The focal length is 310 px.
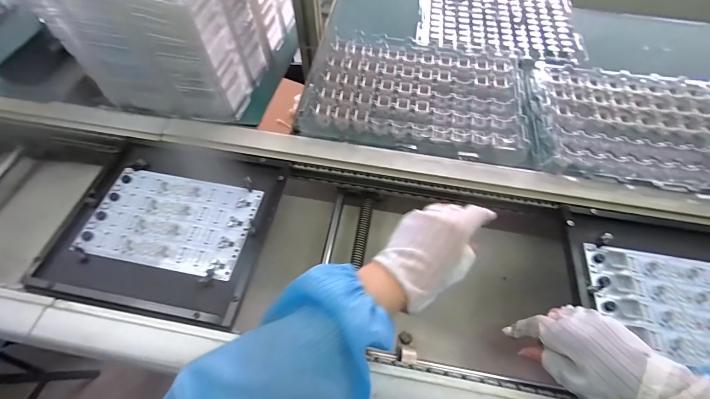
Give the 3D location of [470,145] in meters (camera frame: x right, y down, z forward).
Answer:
(0.172, -0.080, 0.465)

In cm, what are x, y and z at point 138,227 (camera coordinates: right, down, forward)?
(-28.5, 3.6, 41.1)

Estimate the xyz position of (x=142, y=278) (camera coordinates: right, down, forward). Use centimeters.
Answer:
(-25.7, 9.6, 37.6)

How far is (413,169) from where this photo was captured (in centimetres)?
46.4

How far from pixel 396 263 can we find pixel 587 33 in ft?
3.77

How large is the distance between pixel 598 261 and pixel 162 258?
21.67 inches

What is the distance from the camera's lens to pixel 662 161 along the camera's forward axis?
1.435 feet

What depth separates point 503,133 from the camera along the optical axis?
1.516 feet

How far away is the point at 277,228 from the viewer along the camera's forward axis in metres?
0.53

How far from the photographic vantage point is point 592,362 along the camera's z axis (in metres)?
0.28

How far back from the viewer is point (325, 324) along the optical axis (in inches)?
10.13

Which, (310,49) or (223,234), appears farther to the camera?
(310,49)

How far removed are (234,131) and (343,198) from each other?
0.668 feet

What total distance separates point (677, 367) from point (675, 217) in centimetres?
25.3

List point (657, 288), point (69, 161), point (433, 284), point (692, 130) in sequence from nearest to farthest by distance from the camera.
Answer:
point (433, 284)
point (657, 288)
point (692, 130)
point (69, 161)

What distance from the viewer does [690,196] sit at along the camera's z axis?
0.43 metres

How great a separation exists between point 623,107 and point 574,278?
29.1cm

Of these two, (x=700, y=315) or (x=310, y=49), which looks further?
(x=310, y=49)

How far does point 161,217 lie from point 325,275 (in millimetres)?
280

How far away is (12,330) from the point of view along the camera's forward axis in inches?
13.19

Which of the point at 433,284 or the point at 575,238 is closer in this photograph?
the point at 433,284

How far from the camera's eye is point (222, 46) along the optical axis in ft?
1.46

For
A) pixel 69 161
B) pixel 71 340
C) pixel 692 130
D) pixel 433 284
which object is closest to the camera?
pixel 433 284
